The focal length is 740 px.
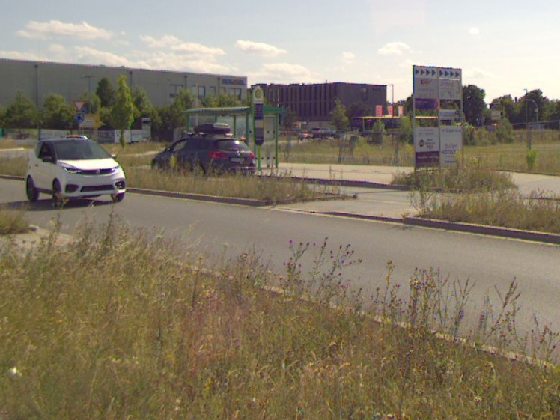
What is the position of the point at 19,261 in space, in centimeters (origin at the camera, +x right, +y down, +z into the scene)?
(-259, 48, 769)

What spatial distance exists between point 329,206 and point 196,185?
519 cm

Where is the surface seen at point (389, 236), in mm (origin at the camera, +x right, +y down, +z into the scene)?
(1549, 354, 10293)

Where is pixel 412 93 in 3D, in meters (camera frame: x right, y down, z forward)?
(3.90, -3.29, 21.22)

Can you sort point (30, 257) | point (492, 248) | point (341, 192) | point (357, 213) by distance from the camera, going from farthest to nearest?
1. point (341, 192)
2. point (357, 213)
3. point (492, 248)
4. point (30, 257)

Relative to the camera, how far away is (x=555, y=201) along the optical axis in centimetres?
1096

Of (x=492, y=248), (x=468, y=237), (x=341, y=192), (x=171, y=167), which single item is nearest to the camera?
(x=492, y=248)

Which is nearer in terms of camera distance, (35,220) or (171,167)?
(35,220)

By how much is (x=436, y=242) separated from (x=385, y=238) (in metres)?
0.75

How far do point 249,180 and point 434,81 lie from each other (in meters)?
8.01

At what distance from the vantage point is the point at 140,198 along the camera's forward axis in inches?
662

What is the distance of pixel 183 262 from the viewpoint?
7865 millimetres

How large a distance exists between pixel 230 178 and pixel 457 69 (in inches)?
364

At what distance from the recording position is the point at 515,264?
822 cm

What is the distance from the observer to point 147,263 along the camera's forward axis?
8033 millimetres

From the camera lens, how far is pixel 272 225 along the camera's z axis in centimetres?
1185

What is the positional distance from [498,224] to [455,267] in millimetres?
2779

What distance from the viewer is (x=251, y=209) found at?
14.1 meters

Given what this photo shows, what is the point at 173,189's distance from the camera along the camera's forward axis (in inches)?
717

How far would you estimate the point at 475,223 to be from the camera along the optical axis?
432 inches

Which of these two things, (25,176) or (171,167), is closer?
(25,176)

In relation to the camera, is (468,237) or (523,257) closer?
(523,257)

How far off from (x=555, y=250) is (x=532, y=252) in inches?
18.1
